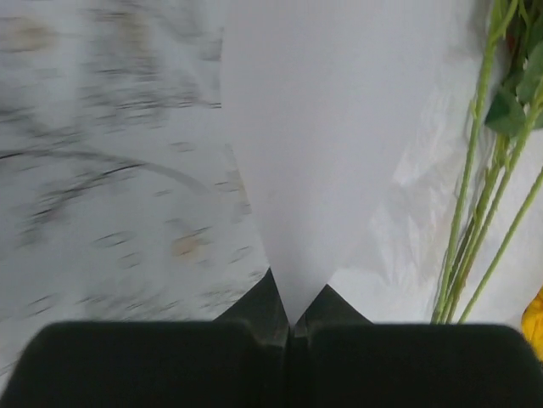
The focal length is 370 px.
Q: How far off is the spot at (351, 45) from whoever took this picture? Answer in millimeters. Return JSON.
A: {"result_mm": 179}
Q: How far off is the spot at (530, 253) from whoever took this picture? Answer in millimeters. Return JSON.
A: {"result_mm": 423}
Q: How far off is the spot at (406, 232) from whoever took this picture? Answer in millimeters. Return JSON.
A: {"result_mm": 255}
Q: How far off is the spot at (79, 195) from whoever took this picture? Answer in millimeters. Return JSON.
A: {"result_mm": 131}
